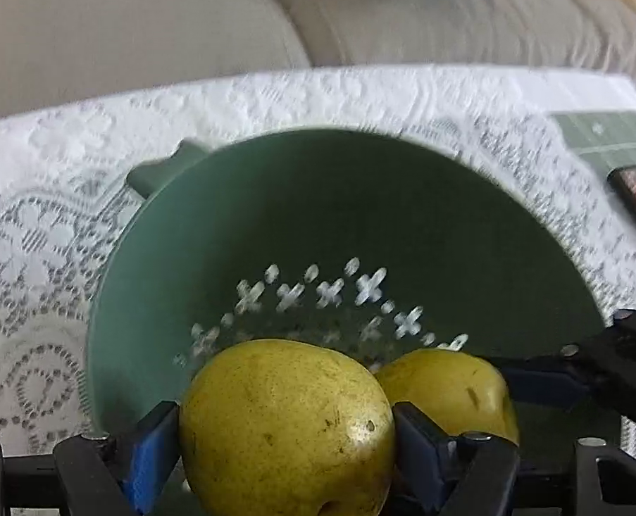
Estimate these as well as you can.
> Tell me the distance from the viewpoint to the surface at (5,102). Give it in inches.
Maybe 12.6 inches.
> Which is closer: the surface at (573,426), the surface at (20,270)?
The surface at (573,426), it seems.
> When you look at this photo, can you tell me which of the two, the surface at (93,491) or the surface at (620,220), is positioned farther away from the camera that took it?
That would be the surface at (620,220).
